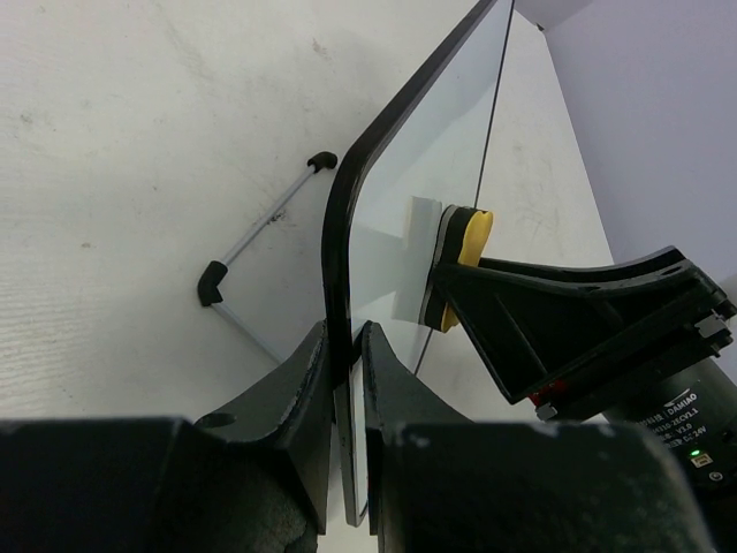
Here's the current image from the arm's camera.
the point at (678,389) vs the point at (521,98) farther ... the point at (521,98)
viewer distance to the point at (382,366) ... 0.103 m
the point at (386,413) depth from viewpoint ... 0.077 m
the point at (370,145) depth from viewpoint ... 0.115 m
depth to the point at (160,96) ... 0.263 m
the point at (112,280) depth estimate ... 0.220 m
